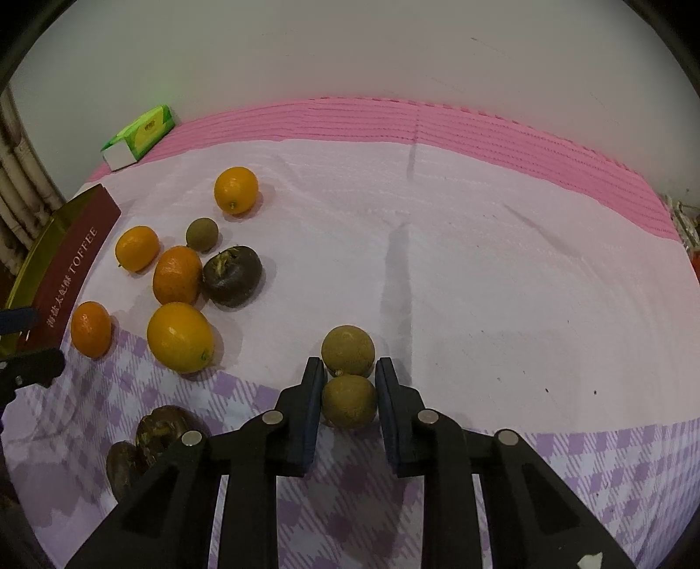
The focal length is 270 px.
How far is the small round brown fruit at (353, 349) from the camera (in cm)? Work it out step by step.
True span ~ 2.4 cm
Endpoints: (321, 349), (374, 350)
Apparent span = sqrt((374 - 321)**2 + (350 - 349)**2) = 53 px
Distance = focal length * true span / apparent span = 270 * 2.4 / 53 = 12.2 cm
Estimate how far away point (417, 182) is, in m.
0.199
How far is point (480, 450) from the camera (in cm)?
6.5
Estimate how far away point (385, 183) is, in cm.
20.0
